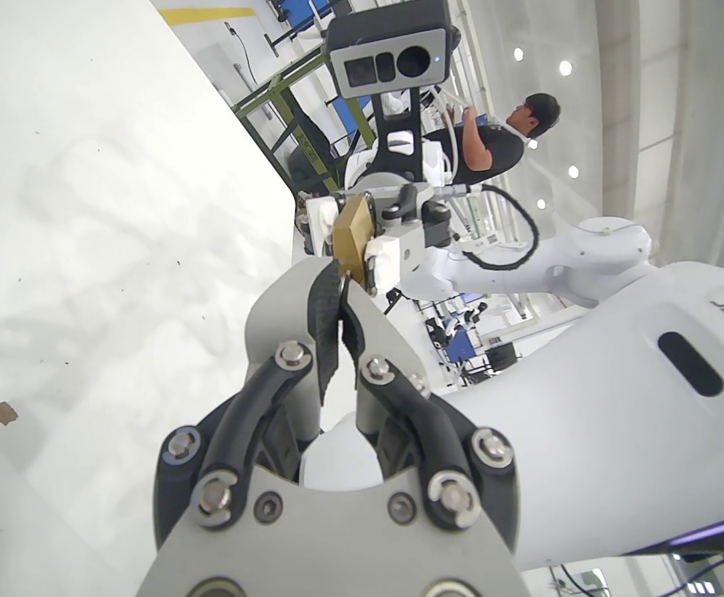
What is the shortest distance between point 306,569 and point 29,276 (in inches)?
9.53

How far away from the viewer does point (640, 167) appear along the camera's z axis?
3.876 metres

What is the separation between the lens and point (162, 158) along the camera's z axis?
33.1cm

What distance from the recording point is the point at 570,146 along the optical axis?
15.318ft

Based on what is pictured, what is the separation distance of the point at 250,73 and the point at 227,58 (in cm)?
40.3

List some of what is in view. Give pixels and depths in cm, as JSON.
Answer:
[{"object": "thin dark key", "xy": [345, 289], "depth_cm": 12.2}]

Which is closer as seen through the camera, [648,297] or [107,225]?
[107,225]

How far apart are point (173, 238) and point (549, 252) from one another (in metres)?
0.539

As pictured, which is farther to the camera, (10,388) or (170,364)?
(170,364)

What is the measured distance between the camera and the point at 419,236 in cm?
15.9

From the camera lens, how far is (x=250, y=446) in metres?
0.066

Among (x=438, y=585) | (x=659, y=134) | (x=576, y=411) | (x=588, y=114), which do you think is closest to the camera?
(x=438, y=585)

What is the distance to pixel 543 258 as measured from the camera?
52.3cm

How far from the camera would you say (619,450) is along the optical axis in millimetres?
297

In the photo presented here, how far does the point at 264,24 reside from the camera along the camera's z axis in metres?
3.812

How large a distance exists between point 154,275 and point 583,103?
5587mm

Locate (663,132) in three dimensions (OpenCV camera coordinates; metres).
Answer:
(3.598, -1.964, 3.601)

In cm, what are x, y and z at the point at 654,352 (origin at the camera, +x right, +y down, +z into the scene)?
(28.9, 5.4, 31.5)
